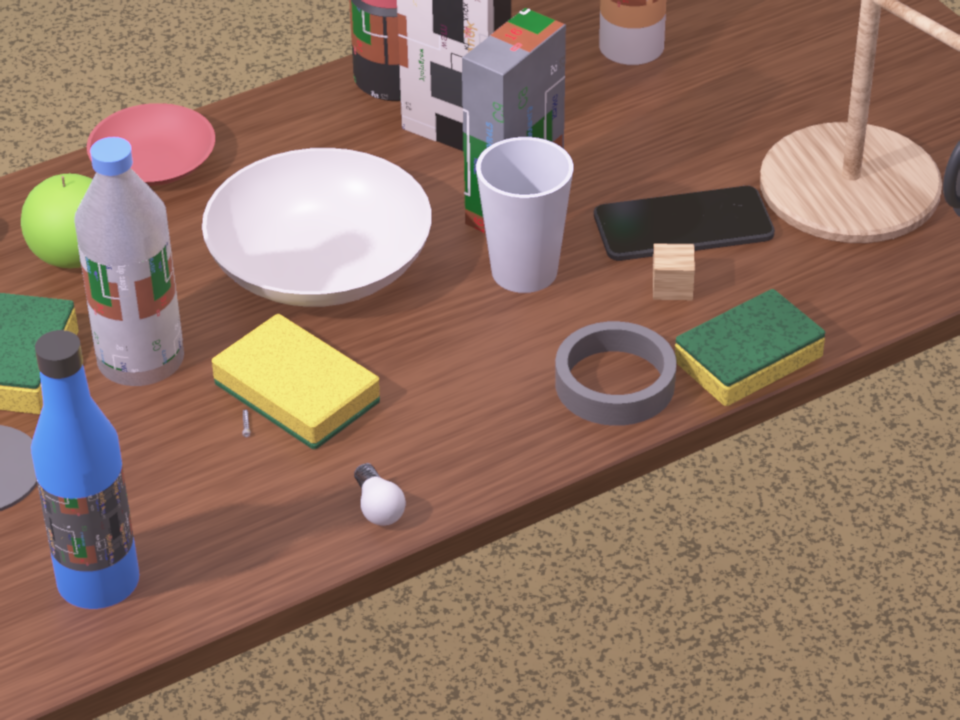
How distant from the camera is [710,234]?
2.052 m

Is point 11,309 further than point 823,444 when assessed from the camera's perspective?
No

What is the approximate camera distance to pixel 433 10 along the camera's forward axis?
2.067 m

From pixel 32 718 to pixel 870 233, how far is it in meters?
0.810

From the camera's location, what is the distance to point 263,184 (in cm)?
207.4

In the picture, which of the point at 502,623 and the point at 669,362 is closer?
the point at 669,362

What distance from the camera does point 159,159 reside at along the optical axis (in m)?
2.142

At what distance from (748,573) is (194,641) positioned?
1.214 meters

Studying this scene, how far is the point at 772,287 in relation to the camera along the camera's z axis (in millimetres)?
2015

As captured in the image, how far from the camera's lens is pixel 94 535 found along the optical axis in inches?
67.49

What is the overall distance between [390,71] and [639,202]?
26.5 centimetres

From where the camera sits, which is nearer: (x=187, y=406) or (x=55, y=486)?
(x=55, y=486)

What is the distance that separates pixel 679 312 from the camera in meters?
1.993

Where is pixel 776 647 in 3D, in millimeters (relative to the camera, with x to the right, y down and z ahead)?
(334, 324, 2756)

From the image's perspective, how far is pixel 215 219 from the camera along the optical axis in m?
2.031

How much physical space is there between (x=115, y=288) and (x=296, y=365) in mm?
154

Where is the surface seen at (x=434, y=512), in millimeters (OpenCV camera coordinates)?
(-34, 114, 1831)
